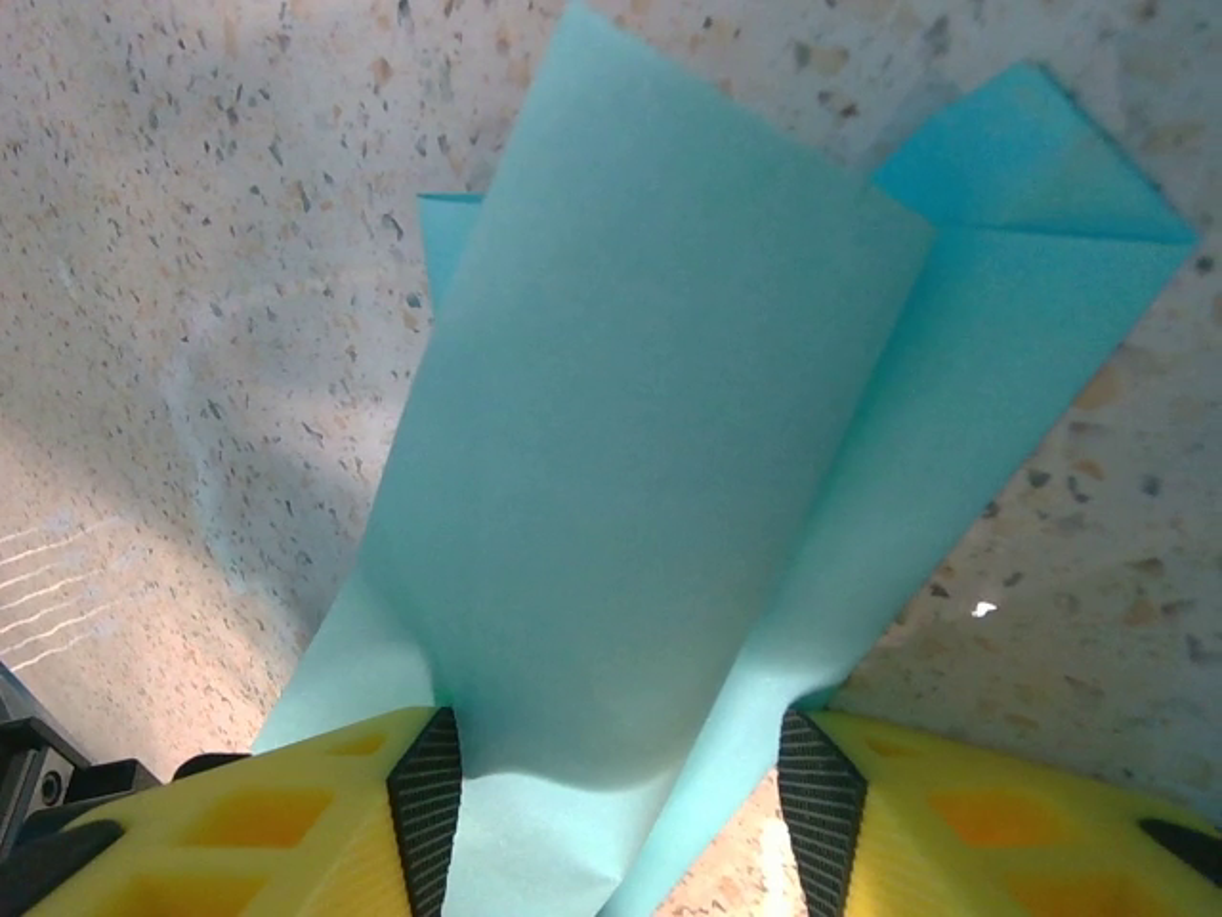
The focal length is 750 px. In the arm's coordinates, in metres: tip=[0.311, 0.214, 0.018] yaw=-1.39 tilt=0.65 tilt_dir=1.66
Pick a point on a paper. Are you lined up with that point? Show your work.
Paper: at (650, 423)
Going straight down, the gripper lands at: (645, 723)
Gap right in the image ≈ 0.000 m
Gap up in the image ≈ 0.042 m
Image right, in the arm's axes = (cos(yaw), sin(yaw)) = (cos(-1.39), sin(-1.39)) = (0.180, -0.984)
Image up, in the arm's axes = (-sin(yaw), cos(yaw)) = (0.984, 0.180)
Move = gap right × image right + gap up × image up = 0.000 × (0.180, -0.984) + 0.042 × (0.984, 0.180) = (0.041, 0.008) m
Goal = tip + move = (0.311, 0.214) + (0.041, 0.008) = (0.352, 0.222) m
Length of the move = √(0.041² + 0.008²) = 0.042 m
Lined up (within 0.02 m)? 0.042 ≥ 0.02, so no
